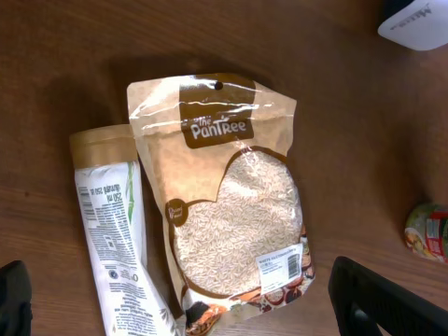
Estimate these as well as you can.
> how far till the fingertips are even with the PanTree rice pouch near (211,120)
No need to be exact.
Only counting the approach direction, the PanTree rice pouch is forward of the fingertip plane by 8 inches.
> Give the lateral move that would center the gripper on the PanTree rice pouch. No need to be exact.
The lateral move that lines the hand up with the PanTree rice pouch is 1 inch right.
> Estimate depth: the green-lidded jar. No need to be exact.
The z-distance from the camera to the green-lidded jar is 13 inches.
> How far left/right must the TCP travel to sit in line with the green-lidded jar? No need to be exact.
To be in line with the green-lidded jar, the fingertips should slide 11 inches right.
